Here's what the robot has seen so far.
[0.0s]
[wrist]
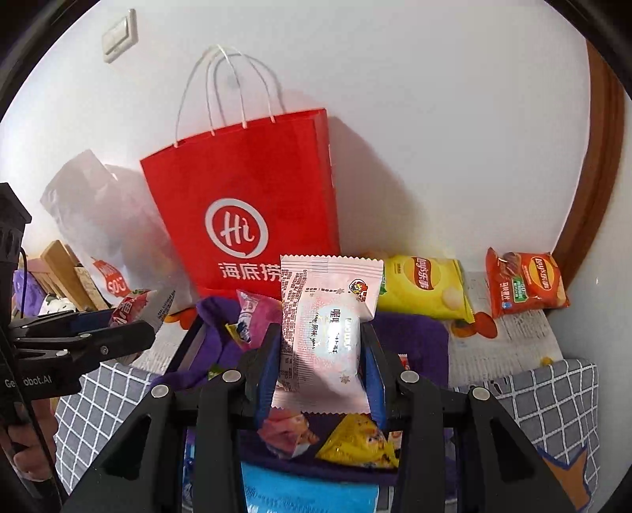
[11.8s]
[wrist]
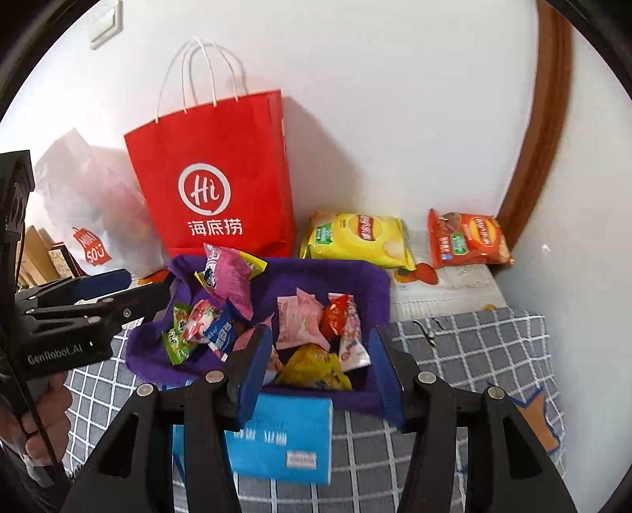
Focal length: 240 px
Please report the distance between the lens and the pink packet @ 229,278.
The camera is 31.5cm from the pink packet @ 229,278.
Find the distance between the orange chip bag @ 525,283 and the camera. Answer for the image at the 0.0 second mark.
Approximately 29.8cm.
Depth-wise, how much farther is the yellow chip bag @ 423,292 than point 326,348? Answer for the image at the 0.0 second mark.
22.4cm more distance.
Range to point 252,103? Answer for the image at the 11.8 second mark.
About 21.6cm from the camera.
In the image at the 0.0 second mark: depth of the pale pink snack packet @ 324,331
Close to 10.0cm.
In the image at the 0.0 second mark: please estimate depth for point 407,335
Estimated at 29.2cm.
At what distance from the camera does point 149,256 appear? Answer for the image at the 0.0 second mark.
Approximately 31.2cm.
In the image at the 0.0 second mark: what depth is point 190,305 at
Somewhere near 38.7cm.
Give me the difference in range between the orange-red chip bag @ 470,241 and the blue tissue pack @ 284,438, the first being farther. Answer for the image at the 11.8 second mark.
22.3cm behind.
